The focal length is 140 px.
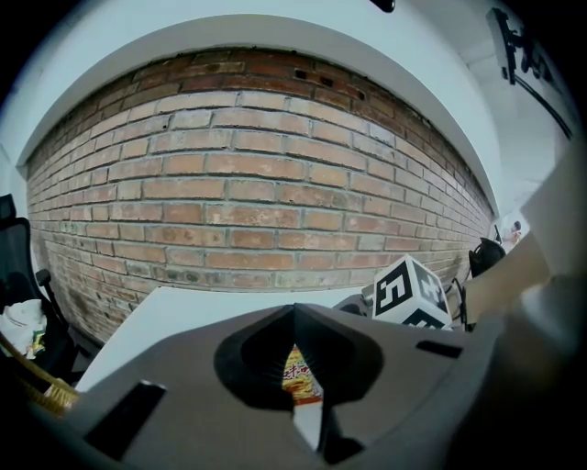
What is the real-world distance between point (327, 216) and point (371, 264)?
24.5 cm

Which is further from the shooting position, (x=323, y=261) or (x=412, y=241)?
(x=412, y=241)

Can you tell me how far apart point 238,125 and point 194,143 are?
0.112 m

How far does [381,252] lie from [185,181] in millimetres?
618

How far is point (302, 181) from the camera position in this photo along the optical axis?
0.328 metres

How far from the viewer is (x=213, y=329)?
0.064m

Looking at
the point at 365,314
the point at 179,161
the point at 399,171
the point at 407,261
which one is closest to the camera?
the point at 407,261

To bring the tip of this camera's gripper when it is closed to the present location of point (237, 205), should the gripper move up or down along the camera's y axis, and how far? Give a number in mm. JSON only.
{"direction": "up", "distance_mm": 127}

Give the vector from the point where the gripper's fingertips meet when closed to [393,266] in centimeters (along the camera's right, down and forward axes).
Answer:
(11.2, -1.7, 3.2)

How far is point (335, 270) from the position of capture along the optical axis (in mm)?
410

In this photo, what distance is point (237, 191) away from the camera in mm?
303

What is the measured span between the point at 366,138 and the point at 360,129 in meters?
0.029

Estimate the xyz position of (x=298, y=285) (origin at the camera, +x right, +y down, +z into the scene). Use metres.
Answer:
(0.018, 0.147, 0.396)

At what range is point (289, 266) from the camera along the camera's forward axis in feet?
1.229

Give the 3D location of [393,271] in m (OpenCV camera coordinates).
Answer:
(0.118, 0.041, 0.138)

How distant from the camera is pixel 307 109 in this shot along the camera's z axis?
11.14 inches

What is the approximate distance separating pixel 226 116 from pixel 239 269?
1.277 feet

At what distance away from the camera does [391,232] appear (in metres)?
0.425

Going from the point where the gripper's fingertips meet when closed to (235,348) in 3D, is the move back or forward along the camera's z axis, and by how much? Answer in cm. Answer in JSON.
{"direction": "back", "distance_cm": 5.9}

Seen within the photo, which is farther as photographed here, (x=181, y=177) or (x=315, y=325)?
(x=181, y=177)

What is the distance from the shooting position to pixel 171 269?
1.016 ft

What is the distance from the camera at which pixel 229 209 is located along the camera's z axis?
31.0 cm

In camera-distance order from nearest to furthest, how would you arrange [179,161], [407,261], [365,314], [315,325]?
[315,325] < [407,261] < [365,314] < [179,161]

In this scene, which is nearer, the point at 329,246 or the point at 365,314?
the point at 365,314

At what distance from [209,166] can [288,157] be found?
0.188 m

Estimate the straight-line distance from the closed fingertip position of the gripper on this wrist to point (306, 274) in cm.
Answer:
28.9

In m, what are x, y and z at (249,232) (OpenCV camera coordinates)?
(-0.104, -0.009, 0.332)
